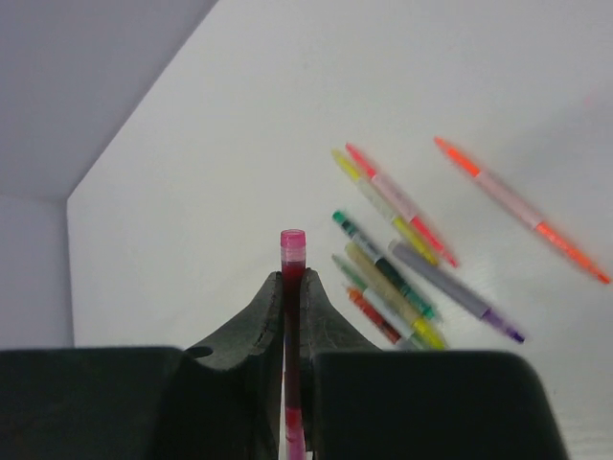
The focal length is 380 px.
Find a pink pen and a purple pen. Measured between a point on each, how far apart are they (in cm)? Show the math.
Pink pen: pixel (381, 181), depth ≈ 29.4 cm
Purple pen: pixel (469, 299), depth ≈ 23.8 cm
Difference across the image ≈ 9.3 cm
Depth difference = 29.4 - 23.8 = 5.6 cm
Straight-line distance = √(difference across the image² + depth difference²) = √(9.3² + 5.6²) = 10.9 cm
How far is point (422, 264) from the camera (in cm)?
26.1
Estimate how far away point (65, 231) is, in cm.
79.1
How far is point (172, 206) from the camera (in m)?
0.50
